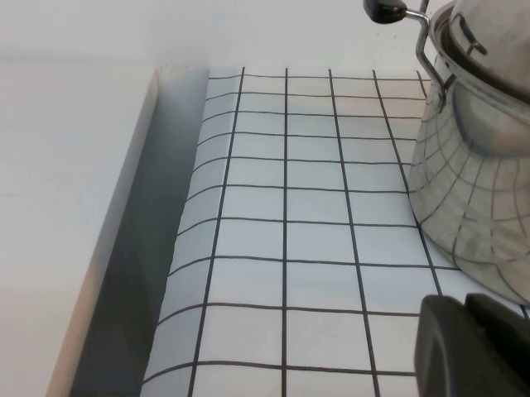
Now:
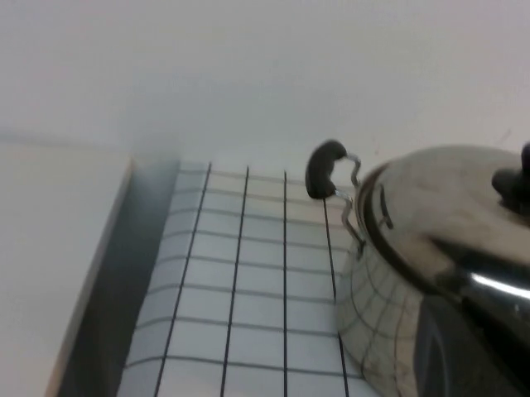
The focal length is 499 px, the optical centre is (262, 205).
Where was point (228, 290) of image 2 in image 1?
[279, 187]
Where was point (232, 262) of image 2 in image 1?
[280, 160]
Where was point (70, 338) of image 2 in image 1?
[104, 247]
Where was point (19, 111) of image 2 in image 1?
[27, 24]
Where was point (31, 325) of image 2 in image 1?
[58, 234]
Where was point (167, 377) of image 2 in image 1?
[219, 277]
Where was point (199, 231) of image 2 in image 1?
[238, 133]
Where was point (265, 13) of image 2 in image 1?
out of view
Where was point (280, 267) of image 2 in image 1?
[336, 161]
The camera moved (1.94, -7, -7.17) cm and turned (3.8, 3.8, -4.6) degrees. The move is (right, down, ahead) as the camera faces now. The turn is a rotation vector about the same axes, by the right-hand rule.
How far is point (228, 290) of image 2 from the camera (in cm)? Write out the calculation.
Match in image 1: (279, 187)
Lens distortion: small
Corrected for the turn = (279, 187) rotated by (-3.8, -3.8, 4.6) degrees = (246, 220)
Shift in y = 220 - 290 = -70 px
Pixels from centre = 220 - 205 = 15 px
Depth = (focal length * move down - pixels from centre * move ahead) / shift = (499 * (-7) - 15 * (-7.17)) / (-70) = (-3493 - (-107.55)) / (-70) = -3385.45 / (-70) = 48.4 cm
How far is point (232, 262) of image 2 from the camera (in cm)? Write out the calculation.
Match in image 1: (280, 160)
Lens distortion: small
Corrected for the turn = (280, 160) rotated by (-3.8, -3.8, 4.6) degrees = (249, 193)
Shift in y = 193 - 262 = -69 px
Pixels from centre = 193 - 205 = -12 px
Depth = (focal length * move down - pixels from centre * move ahead) / shift = (499 * (-7) - (-12) * (-7.17)) / (-69) = (-3493 - 86.04) / (-69) = -3579.04 / (-69) = 51.9 cm
